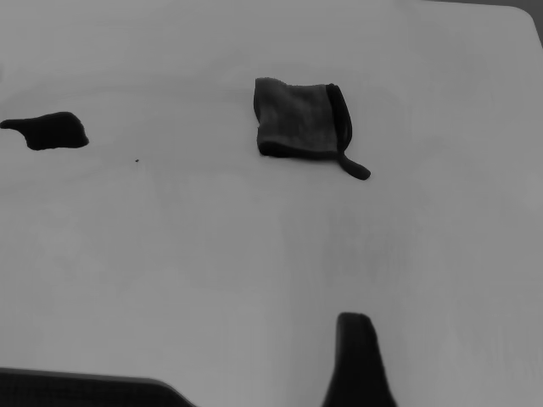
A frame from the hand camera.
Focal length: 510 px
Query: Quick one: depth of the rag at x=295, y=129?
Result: 605 mm.
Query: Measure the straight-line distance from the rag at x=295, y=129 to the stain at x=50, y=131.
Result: 287 mm.
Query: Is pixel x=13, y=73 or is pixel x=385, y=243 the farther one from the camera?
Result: Pixel x=13, y=73.
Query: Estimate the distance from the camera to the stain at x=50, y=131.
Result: 609 mm.
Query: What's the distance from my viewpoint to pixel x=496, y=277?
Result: 519 mm.
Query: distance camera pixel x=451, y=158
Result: 599 mm.
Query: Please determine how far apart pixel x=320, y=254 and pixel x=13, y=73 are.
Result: 452 mm.
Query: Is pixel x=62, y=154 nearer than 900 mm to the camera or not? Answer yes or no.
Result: Yes.
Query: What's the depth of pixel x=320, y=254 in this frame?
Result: 529 mm.
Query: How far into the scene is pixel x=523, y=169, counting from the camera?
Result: 593 mm.
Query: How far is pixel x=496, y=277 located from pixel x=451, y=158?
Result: 150 mm.
